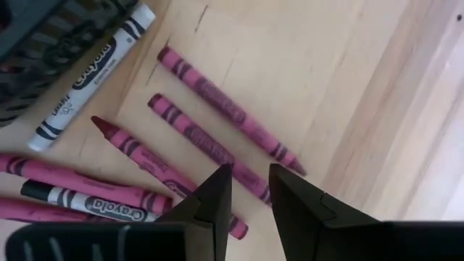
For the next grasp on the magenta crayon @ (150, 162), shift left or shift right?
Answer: left
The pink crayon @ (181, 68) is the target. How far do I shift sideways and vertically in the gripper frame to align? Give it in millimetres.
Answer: left: 35; up: 45
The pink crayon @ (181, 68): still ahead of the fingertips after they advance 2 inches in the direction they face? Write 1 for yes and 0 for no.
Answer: 0
